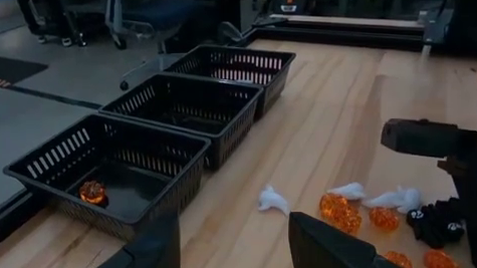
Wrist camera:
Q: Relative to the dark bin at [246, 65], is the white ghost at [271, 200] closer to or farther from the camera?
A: closer
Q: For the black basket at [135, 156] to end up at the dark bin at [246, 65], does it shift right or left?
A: right
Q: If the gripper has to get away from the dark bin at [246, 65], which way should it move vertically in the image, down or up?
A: down
